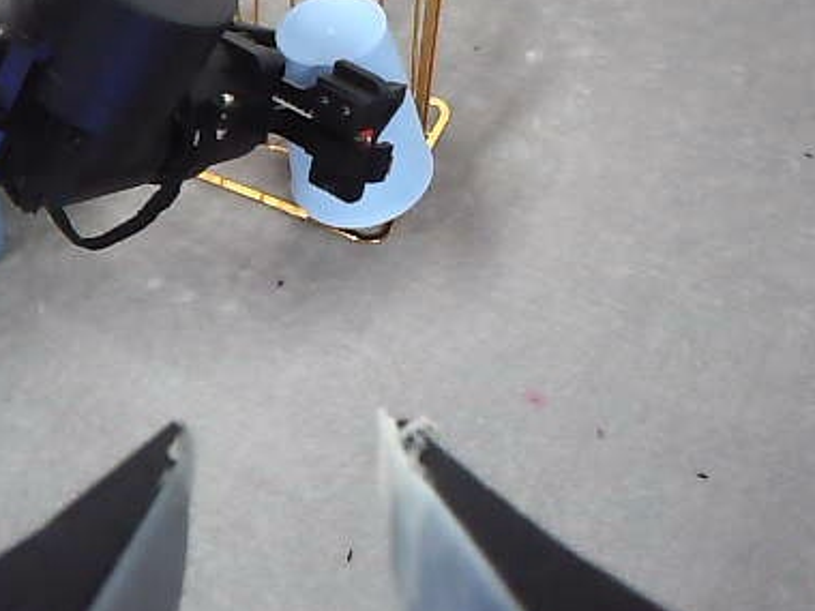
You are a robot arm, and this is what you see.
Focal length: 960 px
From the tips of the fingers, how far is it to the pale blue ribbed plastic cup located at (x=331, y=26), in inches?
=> 14.5 in.
